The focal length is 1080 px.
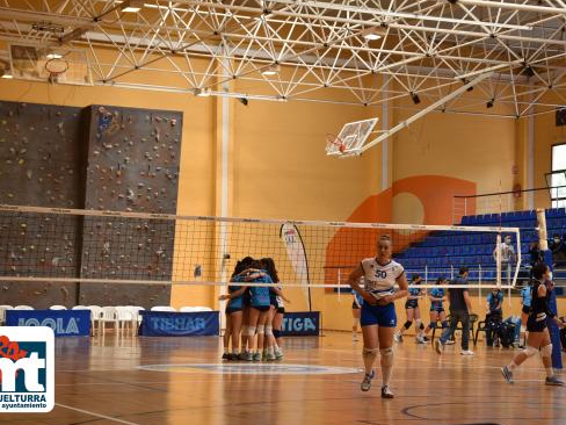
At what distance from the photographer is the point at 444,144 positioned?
3501 centimetres

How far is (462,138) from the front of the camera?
35.2 m

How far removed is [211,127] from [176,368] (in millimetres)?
17211

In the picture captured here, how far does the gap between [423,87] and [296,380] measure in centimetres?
2260

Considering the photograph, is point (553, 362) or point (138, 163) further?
point (138, 163)

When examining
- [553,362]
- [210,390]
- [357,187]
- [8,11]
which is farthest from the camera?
[357,187]

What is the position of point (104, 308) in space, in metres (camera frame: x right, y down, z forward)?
(-4.65, 2.50, 28.33)

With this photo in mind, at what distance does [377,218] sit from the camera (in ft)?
111

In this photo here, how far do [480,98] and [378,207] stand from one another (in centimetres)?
512

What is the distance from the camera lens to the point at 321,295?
33.4 metres

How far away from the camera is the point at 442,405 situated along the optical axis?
1084 cm

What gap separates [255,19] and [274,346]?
481 inches

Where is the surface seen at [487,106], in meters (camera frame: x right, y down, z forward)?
(5.95, -3.08, 31.39)

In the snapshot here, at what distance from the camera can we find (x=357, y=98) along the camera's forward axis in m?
30.7

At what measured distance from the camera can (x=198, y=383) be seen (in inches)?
502

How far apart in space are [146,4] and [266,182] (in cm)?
849

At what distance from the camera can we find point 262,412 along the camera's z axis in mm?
9815

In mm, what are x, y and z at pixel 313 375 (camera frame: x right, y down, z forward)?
(412, 2183, 14508)

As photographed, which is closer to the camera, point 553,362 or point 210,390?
point 210,390

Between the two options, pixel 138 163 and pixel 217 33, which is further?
pixel 138 163

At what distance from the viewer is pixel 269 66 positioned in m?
27.8

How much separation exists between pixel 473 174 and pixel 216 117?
356 inches

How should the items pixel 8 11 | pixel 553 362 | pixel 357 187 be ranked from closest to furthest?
1. pixel 553 362
2. pixel 8 11
3. pixel 357 187
